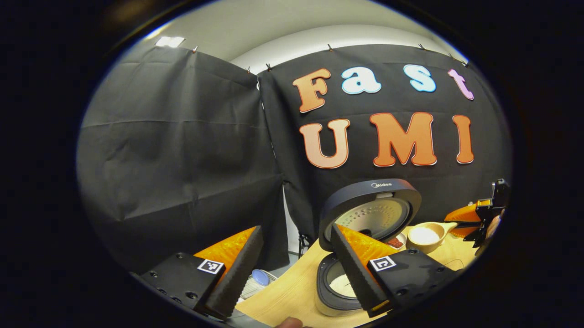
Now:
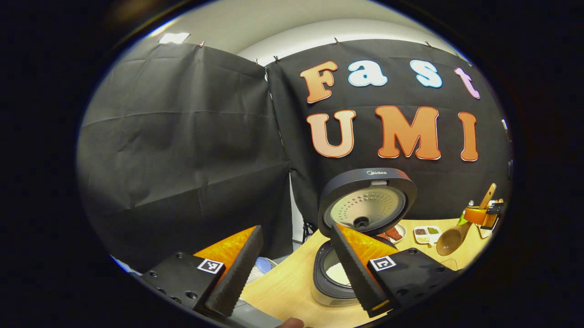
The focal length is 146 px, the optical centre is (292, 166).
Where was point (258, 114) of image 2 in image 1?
[250, 124]
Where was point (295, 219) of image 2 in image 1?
[290, 231]
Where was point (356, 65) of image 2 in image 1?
[349, 72]
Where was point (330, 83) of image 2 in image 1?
[323, 91]
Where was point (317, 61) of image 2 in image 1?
[310, 68]
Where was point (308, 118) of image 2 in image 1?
[301, 129]
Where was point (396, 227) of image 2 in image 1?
[397, 236]
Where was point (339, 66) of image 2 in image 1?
[332, 73]
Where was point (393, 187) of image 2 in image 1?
[398, 198]
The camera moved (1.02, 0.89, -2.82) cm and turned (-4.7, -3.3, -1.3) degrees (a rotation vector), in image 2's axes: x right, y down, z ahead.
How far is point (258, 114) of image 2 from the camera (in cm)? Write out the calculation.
Same point in image 1: (250, 124)
Lens distortion: too large to triangulate
Depth ≈ 92.8 cm
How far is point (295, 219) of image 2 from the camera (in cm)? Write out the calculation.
Same point in image 1: (290, 231)
Lens distortion: too large to triangulate
Depth ≈ 129.0 cm
